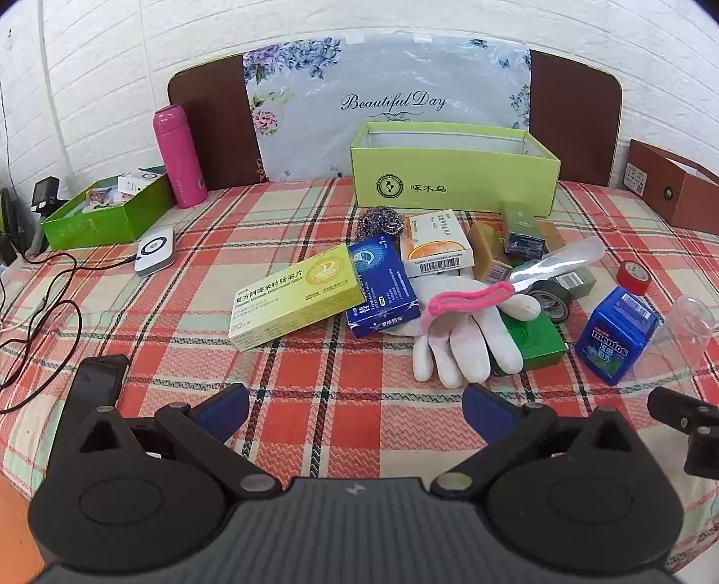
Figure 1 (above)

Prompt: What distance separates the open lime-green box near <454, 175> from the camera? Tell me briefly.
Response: Roughly 39.2 centimetres from the viewpoint.

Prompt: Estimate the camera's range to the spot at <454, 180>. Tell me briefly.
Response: Around 39.6 centimetres.

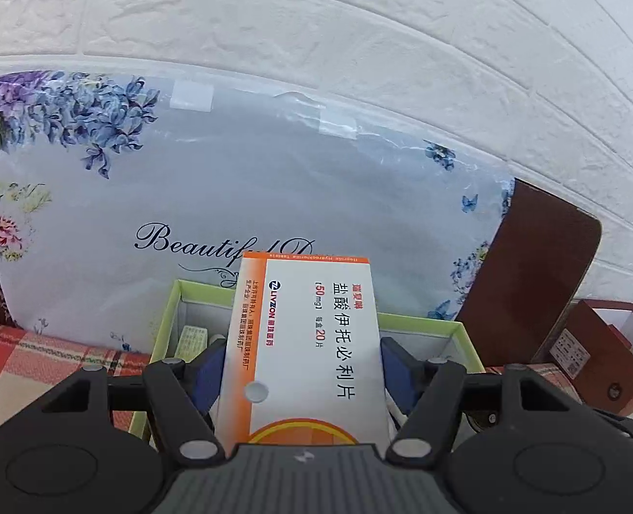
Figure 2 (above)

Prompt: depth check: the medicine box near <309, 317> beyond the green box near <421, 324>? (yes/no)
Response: No.

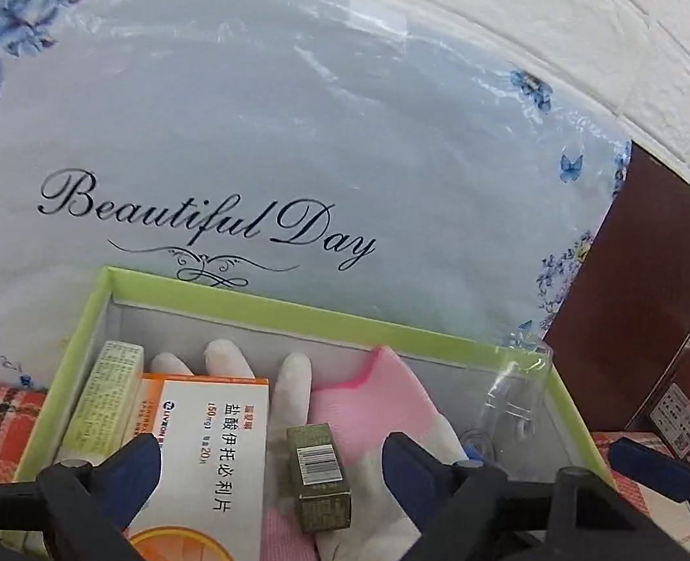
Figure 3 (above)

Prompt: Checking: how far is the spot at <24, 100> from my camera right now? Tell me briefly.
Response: The spot at <24, 100> sits about 17.1 centimetres away.

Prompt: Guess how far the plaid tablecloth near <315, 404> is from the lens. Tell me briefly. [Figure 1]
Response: Estimated at 23.2 centimetres.

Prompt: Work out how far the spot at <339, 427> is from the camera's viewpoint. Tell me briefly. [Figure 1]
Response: It's 21.6 centimetres away.

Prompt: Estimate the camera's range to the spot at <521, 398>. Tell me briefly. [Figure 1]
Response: It's roughly 21.7 centimetres from the lens.

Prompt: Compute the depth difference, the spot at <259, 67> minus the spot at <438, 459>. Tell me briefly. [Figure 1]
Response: The spot at <259, 67> is 24.6 centimetres farther back.

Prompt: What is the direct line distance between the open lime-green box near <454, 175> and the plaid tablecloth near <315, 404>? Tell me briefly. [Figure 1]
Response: roughly 32.5 centimetres

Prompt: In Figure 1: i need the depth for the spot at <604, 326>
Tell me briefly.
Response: Estimated at 20.4 centimetres.

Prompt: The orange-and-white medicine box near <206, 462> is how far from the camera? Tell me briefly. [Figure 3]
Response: Maybe 18.9 centimetres.

